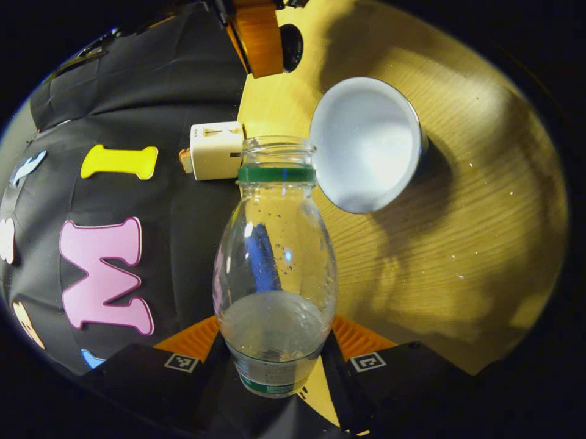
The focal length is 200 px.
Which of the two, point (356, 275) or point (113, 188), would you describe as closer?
point (356, 275)

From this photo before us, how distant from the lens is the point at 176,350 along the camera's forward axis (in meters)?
0.063

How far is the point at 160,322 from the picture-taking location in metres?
0.317

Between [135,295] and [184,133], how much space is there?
572 millimetres

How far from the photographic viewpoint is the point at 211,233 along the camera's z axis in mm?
502

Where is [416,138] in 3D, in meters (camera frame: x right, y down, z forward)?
(0.061, -0.044, 0.073)

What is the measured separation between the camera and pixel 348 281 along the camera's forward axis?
0.193 metres

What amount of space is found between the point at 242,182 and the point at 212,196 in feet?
1.765

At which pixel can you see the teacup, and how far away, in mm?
(365,144), 104 mm

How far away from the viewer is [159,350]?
56 mm

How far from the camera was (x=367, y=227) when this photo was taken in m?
0.164

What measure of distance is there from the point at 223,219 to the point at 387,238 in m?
0.489

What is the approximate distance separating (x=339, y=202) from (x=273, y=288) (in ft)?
0.228

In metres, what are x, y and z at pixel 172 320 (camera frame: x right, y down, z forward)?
(-0.275, 0.272, 0.336)

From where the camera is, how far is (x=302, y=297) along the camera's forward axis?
0.078 metres

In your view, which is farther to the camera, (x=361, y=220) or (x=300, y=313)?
(x=361, y=220)

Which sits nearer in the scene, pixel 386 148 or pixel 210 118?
pixel 386 148

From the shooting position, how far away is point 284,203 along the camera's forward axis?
0.079 metres

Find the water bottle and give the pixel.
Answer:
(274, 256)
